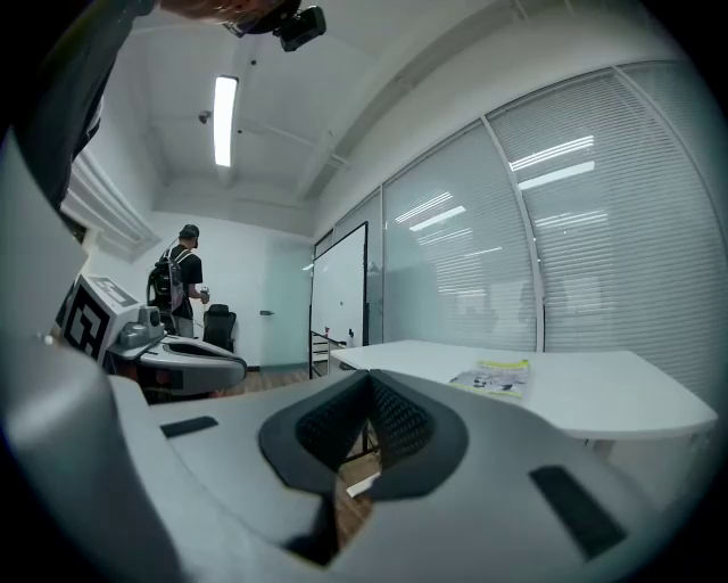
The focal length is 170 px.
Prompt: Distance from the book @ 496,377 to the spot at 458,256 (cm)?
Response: 74.9 cm

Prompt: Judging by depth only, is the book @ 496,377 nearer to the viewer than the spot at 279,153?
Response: yep

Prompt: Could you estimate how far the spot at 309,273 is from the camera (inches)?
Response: 118.3 in

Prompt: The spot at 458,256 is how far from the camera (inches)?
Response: 37.5 in

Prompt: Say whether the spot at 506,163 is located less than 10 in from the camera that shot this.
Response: nope

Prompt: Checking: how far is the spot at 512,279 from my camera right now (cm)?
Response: 70.2 cm

